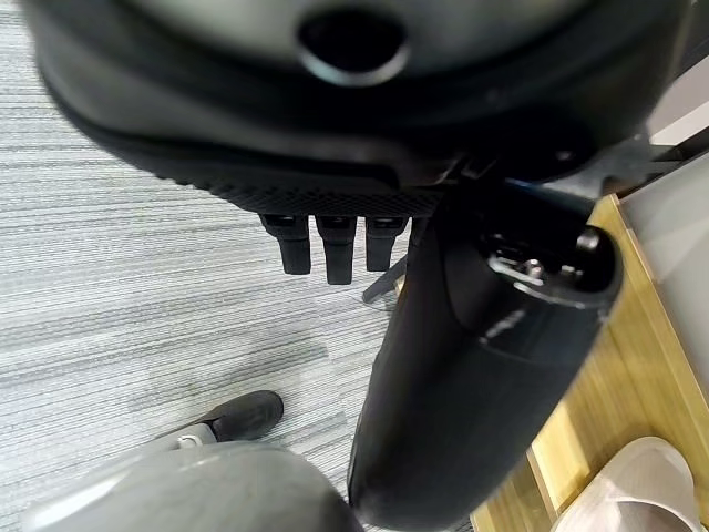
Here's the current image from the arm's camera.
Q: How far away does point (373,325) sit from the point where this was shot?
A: 0.668 m.
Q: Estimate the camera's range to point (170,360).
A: That's 0.525 m.
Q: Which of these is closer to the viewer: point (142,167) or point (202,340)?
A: Point (142,167), it seems.
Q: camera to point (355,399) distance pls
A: About 0.621 m.
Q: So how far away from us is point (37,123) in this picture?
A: 0.528 m from the camera.
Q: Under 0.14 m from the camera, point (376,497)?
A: yes
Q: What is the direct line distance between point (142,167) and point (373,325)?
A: Roughly 0.619 m.
